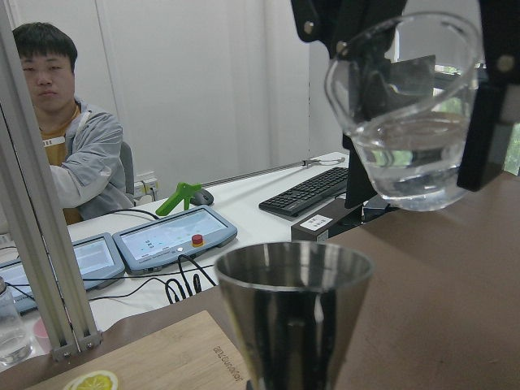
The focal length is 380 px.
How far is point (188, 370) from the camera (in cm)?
51.2
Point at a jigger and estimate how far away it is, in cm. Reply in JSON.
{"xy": [286, 327], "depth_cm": 23.2}
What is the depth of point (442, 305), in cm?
62.6
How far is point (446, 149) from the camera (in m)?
0.147
